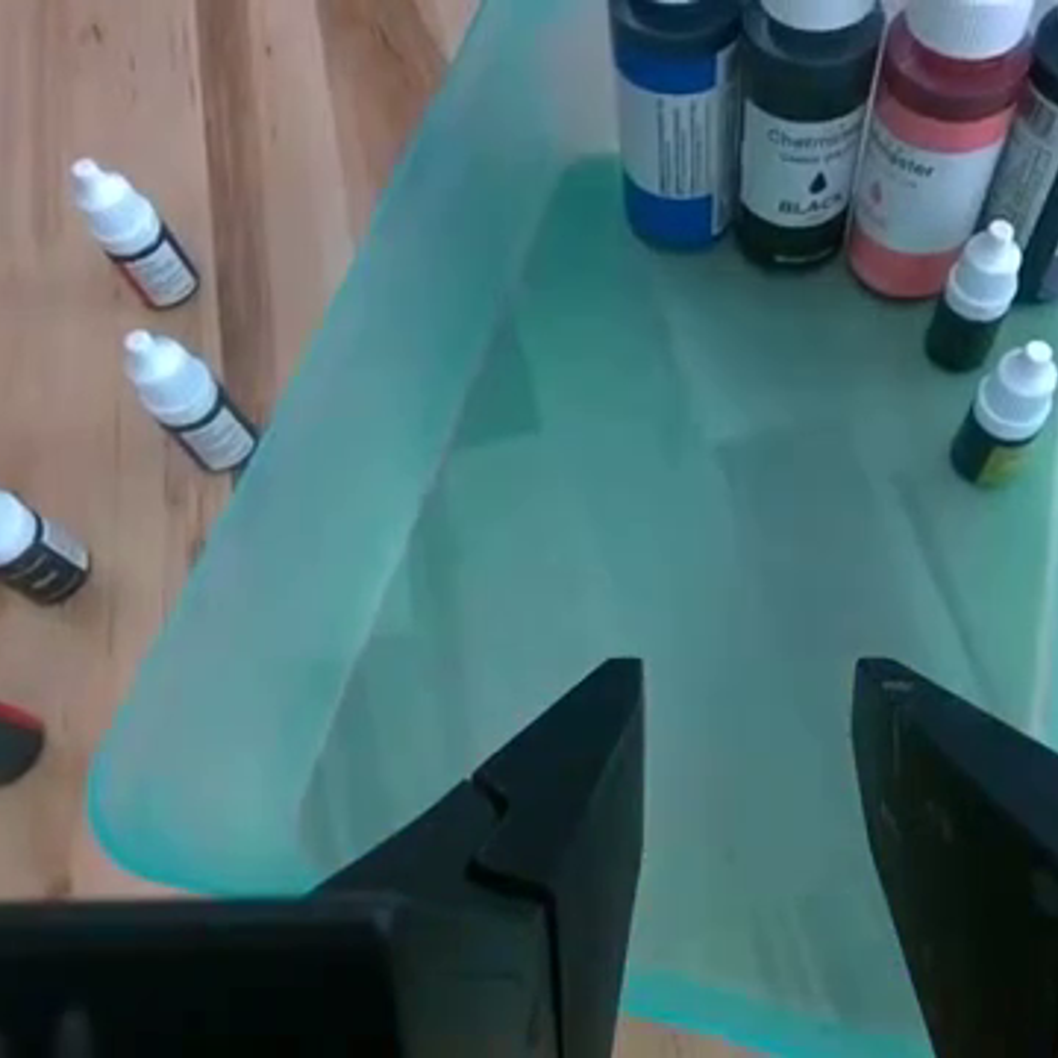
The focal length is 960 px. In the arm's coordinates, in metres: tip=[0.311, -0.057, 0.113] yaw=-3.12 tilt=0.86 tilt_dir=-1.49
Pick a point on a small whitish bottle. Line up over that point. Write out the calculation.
Small whitish bottle: at (177, 392)
Going straight down, the gripper lands at: (748, 879)
Gap right in the picture ≈ -0.141 m
Gap up in the picture ≈ 0.110 m
Picture right, in the arm's axes = (cos(yaw), sin(yaw)) = (cos(-3.12), sin(-3.12)) = (-1.000, -0.022)
Picture up, in the arm's axes = (-sin(yaw), cos(yaw)) = (0.022, -1.000)
Move = gap right × picture right + gap up × picture up = -0.141 × (-1.000, -0.022) + 0.110 × (0.022, -1.000) = (0.143, -0.107) m
Target = tip + move = (0.311, -0.057) + (0.143, -0.107) = (0.454, -0.164) m
Distance to move = √(0.143² + (-0.107)²) = 0.179 m
Lined up to begin with (within 0.02 m)? 0.179 ≥ 0.02, so no
